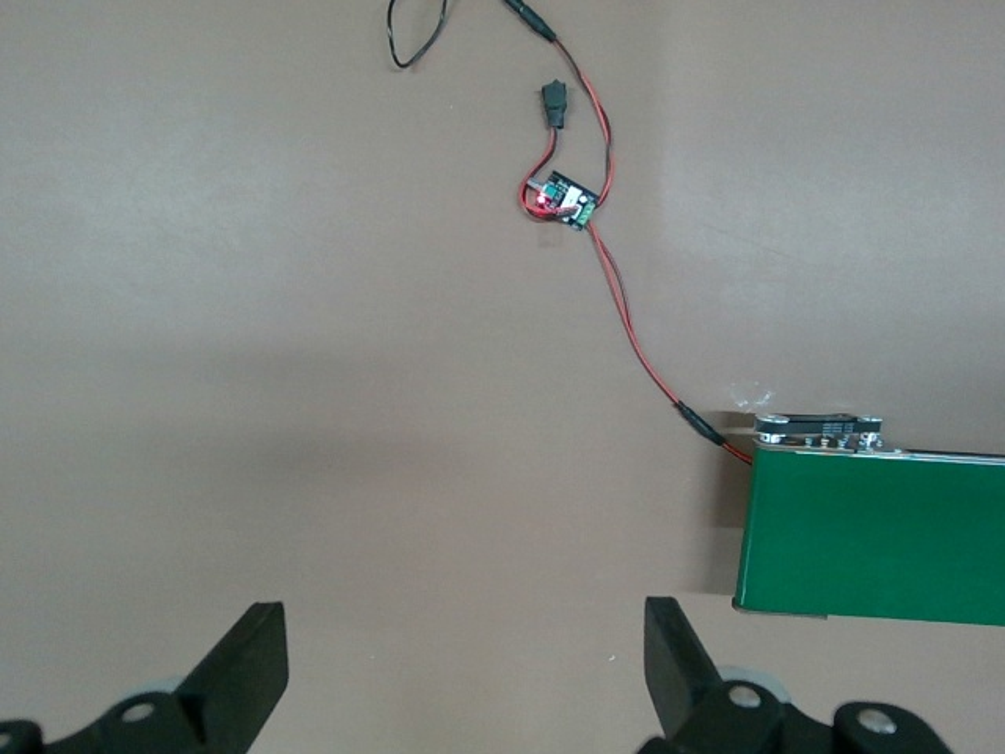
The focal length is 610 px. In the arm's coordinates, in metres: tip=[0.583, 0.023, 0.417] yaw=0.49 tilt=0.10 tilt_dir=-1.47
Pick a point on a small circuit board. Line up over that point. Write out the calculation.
Small circuit board: pixel (559, 195)
Where the gripper would land: (513, 369)
Gap right in the image ~ 0.044 m
Gap up in the image ~ 0.159 m
Image right, in the arm's axes = (cos(yaw), sin(yaw)) = (cos(0.49), sin(0.49)) = (0.882, 0.471)
Image up, in the arm's axes = (-sin(yaw), cos(yaw)) = (-0.471, 0.882)
Move = gap right * image right + gap up * image up = 0.044 * (0.882, 0.471) + 0.159 * (-0.471, 0.882) = (-0.036, 0.161) m
Goal = tip + move = (0.583, 0.023) + (-0.036, 0.161) = (0.547, 0.184) m
Distance to move = sqrt((-0.036)**2 + 0.161**2) = 0.165 m
Already lined up (within 0.02 m)? 0.165 >= 0.02, so no
